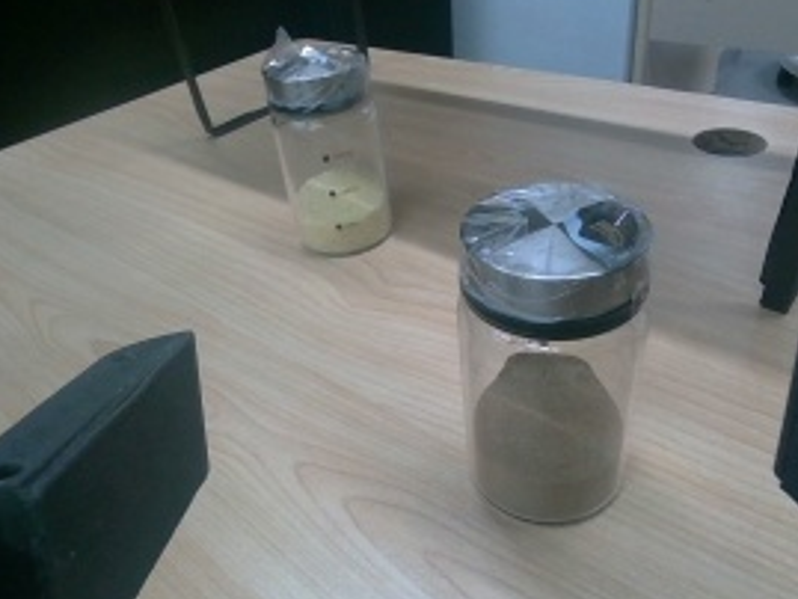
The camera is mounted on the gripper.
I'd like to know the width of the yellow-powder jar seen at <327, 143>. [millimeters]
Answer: 66 millimeters
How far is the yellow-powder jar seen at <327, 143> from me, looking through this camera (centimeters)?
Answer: 38.1 centimeters
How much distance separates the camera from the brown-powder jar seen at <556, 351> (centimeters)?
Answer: 19.8 centimeters
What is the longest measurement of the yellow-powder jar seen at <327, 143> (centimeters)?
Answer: 13.0 centimeters
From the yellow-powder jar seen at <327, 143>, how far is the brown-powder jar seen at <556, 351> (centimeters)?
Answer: 23.6 centimeters
